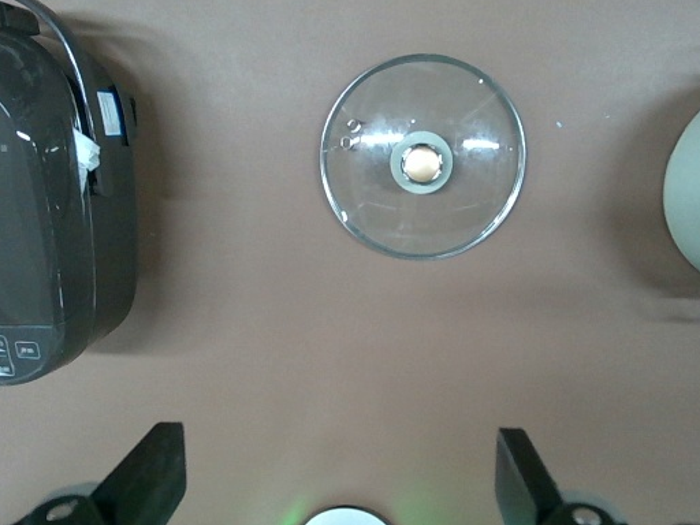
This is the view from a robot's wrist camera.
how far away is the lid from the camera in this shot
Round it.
The camera is 57 centimetres from the lid.
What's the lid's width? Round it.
24 centimetres, roughly.
